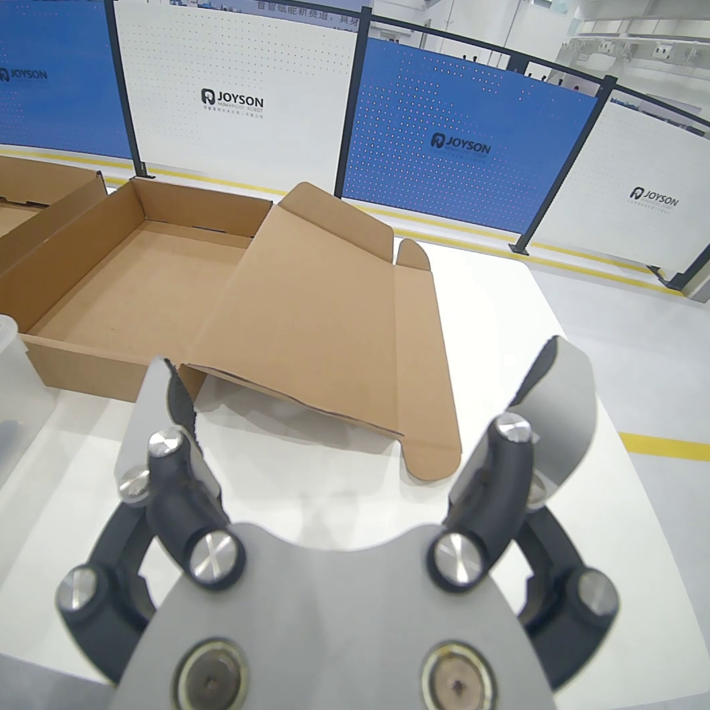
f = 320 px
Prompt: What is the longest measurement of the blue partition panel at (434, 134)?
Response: 141.6 cm

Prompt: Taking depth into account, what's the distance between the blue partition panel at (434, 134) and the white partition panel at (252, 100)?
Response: 118.5 cm

